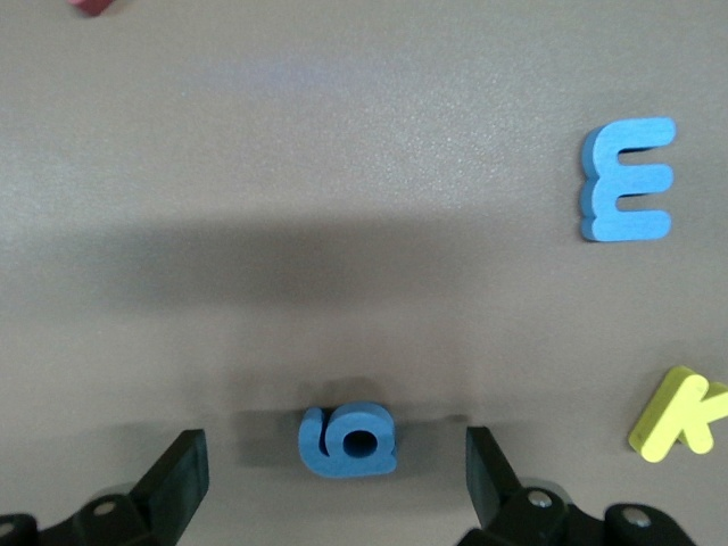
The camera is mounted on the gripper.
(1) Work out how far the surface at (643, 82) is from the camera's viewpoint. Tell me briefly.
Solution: Estimated at 13.2 centimetres.
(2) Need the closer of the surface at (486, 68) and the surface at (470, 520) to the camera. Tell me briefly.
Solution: Going with the surface at (486, 68).
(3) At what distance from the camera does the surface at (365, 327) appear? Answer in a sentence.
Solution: The depth is 14.5 centimetres.
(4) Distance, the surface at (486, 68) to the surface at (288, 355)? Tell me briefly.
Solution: approx 11.0 centimetres
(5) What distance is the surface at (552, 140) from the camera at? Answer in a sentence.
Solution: I'd estimate 13.6 centimetres.
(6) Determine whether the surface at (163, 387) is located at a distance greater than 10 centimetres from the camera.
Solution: yep
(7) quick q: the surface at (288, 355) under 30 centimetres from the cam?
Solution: yep
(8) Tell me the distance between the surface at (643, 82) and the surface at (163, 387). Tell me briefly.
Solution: About 18.2 centimetres.
